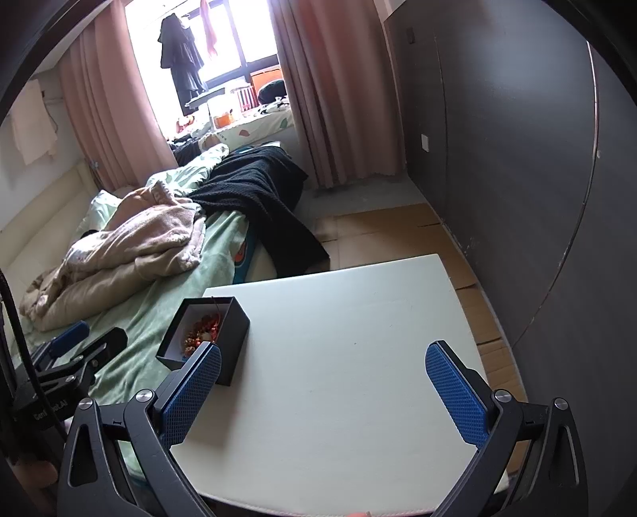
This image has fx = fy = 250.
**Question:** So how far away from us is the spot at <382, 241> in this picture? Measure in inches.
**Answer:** Depth: 44.9 inches.

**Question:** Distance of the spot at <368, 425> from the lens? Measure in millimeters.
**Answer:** Roughly 223 millimeters from the viewpoint.

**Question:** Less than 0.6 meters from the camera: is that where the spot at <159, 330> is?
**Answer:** yes

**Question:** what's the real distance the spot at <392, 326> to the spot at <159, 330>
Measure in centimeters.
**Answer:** Around 41.8 centimeters, point to point.

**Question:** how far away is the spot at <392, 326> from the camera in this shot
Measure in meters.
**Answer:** 0.308 meters, roughly.

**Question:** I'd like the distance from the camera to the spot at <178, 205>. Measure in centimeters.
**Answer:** 60.8 centimeters or so.

